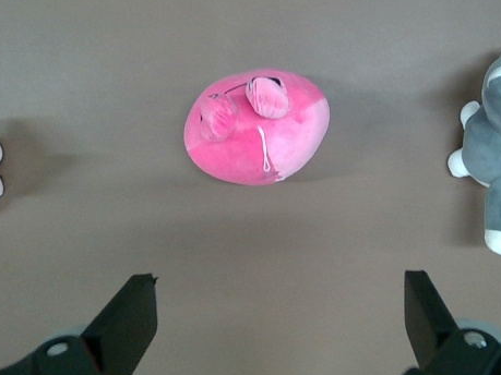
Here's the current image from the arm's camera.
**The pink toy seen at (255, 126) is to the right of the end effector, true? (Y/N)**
N

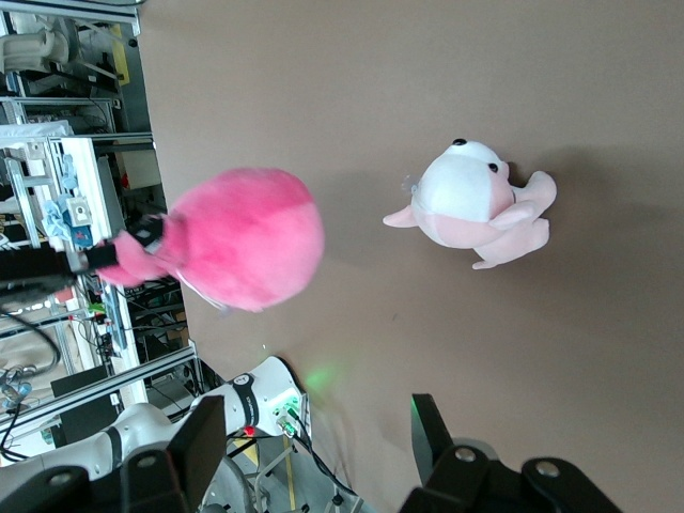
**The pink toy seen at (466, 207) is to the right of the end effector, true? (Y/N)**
Y

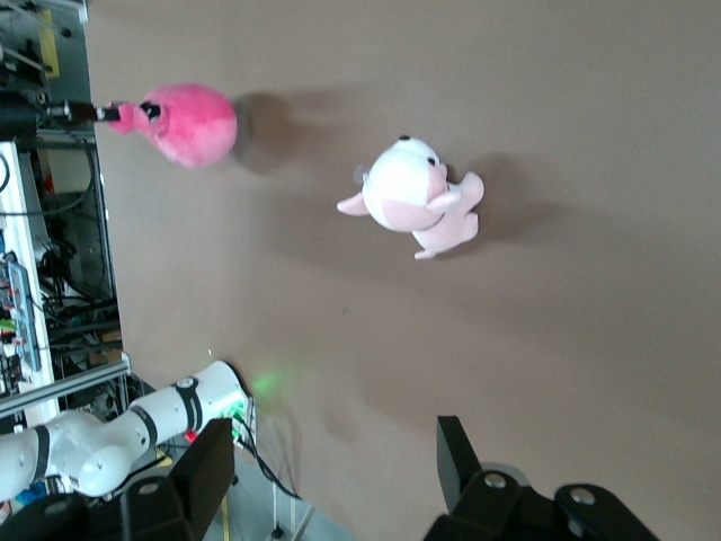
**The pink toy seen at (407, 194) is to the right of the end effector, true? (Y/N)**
Y

